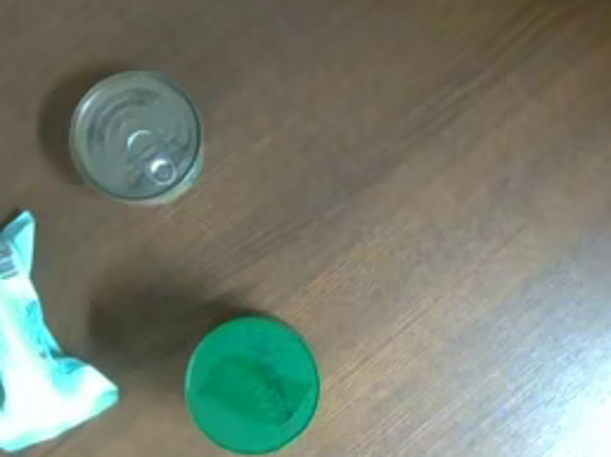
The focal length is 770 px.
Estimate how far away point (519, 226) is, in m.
0.466
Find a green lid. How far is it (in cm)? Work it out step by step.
Location: (249, 380)
Opposite edges: (252, 318), (252, 453)
Size in the image = 453 − 318 = 135 px
True size ≈ 6.4 cm
Distance from the camera = focal length × true size ÷ size in the image = 770 × 6.4 ÷ 135 = 36.5 cm
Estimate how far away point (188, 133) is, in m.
0.438
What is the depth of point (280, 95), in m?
0.476
